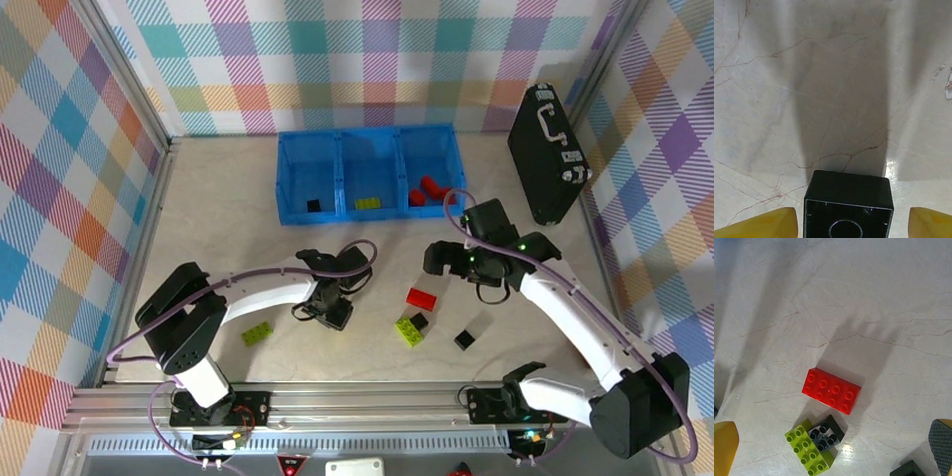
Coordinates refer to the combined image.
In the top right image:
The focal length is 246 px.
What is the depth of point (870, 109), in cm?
9.7
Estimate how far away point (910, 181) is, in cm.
10.8
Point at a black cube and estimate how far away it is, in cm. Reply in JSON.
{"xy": [848, 226], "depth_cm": 9.1}
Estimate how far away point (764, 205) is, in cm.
11.7
